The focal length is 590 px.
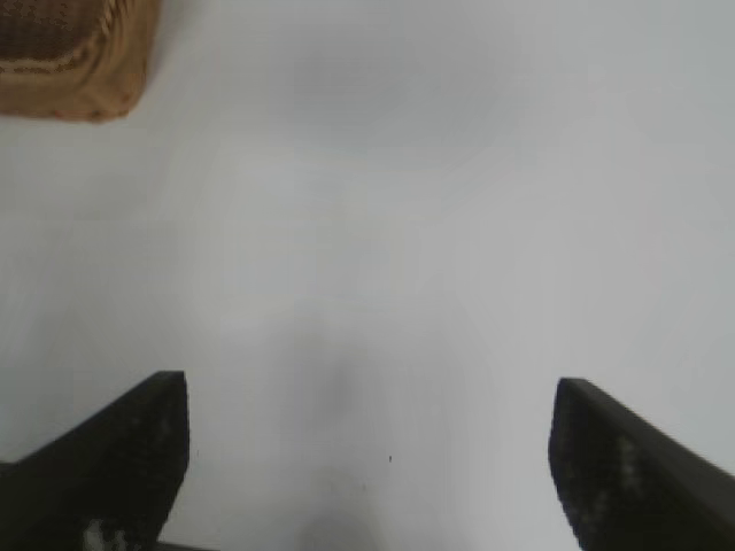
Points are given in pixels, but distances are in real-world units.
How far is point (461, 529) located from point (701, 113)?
10.70 inches

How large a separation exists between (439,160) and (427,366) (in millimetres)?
120

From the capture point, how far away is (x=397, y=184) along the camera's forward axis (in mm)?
339

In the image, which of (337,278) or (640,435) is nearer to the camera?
(640,435)

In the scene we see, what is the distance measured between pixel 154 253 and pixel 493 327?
19.1 centimetres

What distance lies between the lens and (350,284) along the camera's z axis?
1.060 feet

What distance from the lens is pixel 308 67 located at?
1.174 ft

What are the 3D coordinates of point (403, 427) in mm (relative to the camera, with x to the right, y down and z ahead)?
(16, 85, 301)

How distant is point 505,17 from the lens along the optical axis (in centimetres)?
36.2

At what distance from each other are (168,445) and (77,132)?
0.978 ft

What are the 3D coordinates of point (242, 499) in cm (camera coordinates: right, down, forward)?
(-6.3, 11.8, 29.2)

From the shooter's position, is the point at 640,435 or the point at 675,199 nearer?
the point at 640,435

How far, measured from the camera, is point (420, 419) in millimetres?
302

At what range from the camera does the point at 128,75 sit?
0.335m

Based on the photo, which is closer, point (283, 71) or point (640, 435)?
point (640, 435)

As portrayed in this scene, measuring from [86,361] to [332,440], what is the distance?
13.6cm

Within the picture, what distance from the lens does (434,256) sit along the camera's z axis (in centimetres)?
32.7

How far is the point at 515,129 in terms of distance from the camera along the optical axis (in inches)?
13.66

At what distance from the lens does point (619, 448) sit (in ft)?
0.310

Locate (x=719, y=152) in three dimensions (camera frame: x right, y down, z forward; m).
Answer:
(0.200, -0.063, 0.343)

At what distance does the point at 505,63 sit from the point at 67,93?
0.816ft
